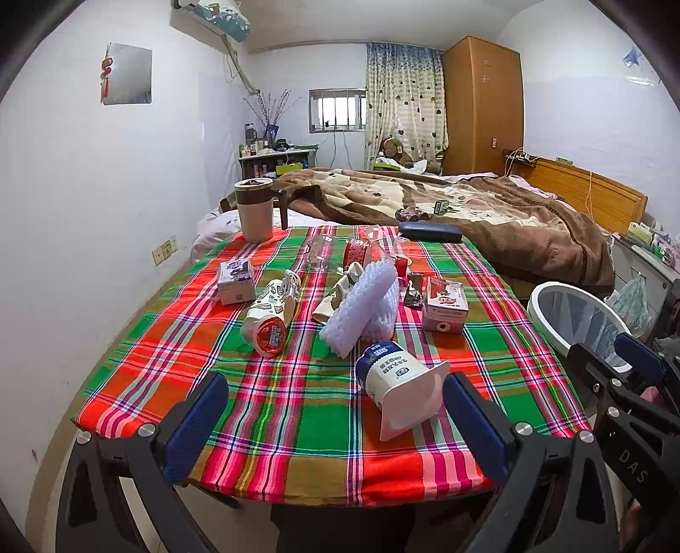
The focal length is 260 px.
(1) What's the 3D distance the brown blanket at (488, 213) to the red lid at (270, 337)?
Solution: Around 114.8 cm
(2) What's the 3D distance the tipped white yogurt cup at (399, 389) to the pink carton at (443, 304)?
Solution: Around 15.0 cm
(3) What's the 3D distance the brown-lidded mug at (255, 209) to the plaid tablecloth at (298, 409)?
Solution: Around 43.8 cm
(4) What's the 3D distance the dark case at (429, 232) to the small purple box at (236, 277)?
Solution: Around 40.3 cm
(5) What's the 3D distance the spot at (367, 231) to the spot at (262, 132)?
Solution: Around 258.8 cm
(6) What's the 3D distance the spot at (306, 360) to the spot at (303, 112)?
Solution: Around 291.2 cm
